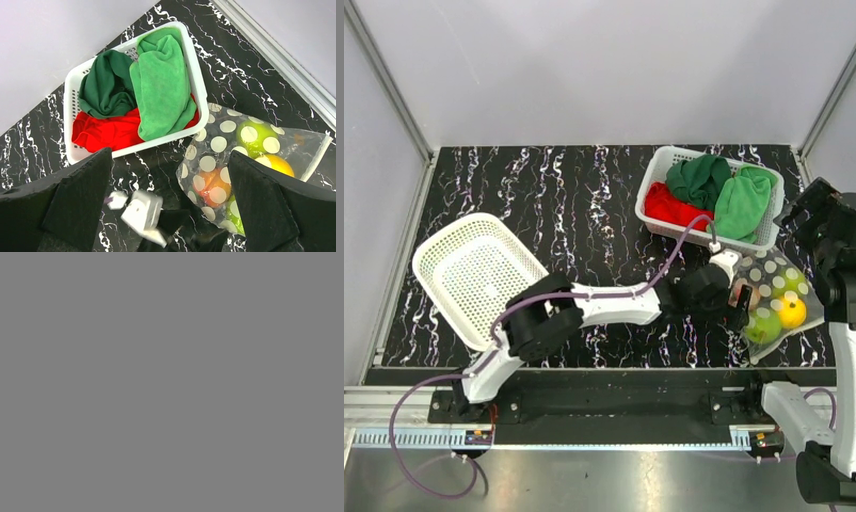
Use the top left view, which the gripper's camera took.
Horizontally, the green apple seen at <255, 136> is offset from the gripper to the right.
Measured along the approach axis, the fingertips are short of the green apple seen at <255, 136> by 5.6 in.
